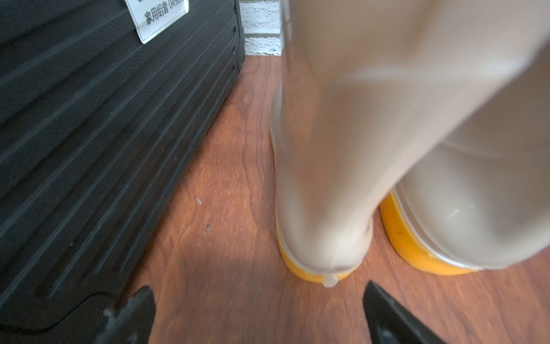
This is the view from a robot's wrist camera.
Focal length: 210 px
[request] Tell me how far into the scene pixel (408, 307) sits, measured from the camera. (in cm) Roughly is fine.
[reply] 14 cm
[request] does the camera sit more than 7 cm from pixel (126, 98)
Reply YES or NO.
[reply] YES
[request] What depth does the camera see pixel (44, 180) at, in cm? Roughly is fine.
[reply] 8 cm
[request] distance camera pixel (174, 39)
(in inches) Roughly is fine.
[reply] 6 in
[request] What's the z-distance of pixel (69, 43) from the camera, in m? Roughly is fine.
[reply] 0.08 m
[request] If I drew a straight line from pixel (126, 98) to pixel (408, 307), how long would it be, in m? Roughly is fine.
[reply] 0.21 m
